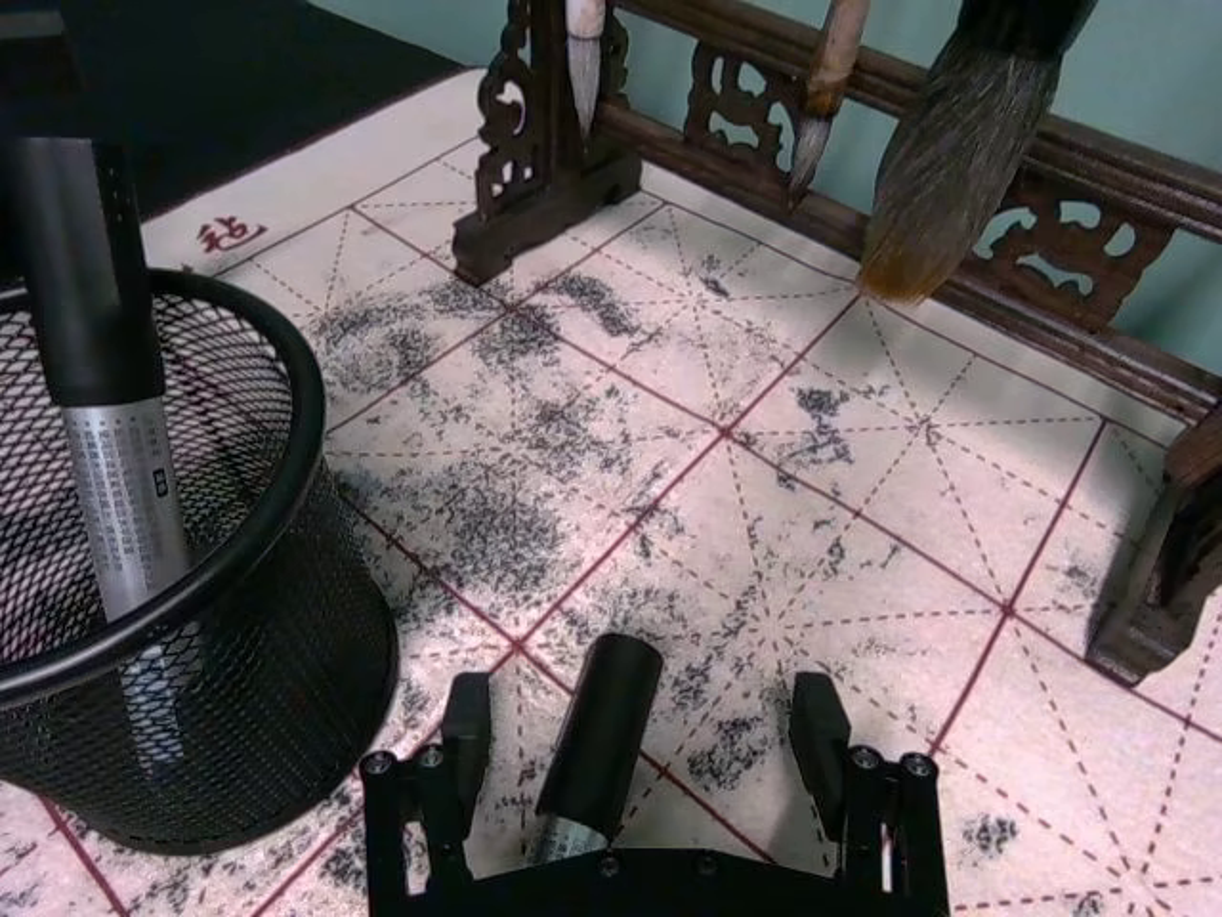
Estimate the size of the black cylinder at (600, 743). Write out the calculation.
Physical size ≈ 4.5 cm
Edge pixels: (574, 823), (636, 638)
Apparent size = √((636 − 574)² + (823 − 638)²) = 195 px
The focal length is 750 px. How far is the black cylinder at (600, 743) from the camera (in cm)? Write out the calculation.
Depth = focal length × physical size / apparent size = 750 × 4.5 / 195 = 17.3 cm
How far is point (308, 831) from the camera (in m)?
0.172
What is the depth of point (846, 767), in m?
0.136
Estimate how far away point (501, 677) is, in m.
0.197
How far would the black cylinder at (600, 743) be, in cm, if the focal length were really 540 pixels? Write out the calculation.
Depth = focal length × physical size / apparent size = 540 × 4.5 / 195 = 12.5 cm
